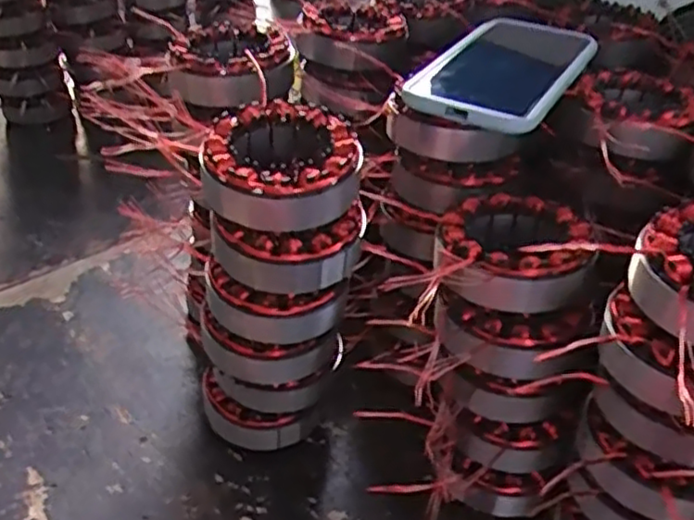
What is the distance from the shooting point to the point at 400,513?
0.453 m

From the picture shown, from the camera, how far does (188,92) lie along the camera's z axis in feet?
1.492

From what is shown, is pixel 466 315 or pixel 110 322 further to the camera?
pixel 110 322

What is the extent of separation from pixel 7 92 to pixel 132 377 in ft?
1.735

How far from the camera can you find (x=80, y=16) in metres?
0.851

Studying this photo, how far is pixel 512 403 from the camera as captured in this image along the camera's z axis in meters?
0.409

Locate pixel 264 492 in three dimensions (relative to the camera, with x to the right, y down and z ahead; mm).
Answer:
(-55, 156, 461)

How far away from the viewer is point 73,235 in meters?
0.712

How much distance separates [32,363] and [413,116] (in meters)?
0.357

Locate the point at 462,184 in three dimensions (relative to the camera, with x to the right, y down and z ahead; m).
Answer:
(0.074, -0.048, 0.446)

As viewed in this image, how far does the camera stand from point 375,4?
0.591m

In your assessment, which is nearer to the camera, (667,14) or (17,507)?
(17,507)

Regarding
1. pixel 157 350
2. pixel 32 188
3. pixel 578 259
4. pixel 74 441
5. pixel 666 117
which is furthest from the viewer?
pixel 32 188

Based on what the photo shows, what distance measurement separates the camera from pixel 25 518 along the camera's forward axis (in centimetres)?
42.8

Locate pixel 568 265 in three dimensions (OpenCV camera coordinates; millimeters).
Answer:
(117, 3, 372)

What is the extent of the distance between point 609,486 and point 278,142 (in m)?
0.266

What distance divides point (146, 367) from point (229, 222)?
0.234m

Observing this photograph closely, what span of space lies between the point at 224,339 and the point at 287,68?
191 millimetres

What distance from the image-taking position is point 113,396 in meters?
0.520

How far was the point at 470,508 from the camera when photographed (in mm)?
461

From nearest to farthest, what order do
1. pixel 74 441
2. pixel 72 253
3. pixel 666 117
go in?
1. pixel 666 117
2. pixel 74 441
3. pixel 72 253

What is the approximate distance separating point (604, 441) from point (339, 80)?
33.5 cm

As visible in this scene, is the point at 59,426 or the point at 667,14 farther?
the point at 667,14
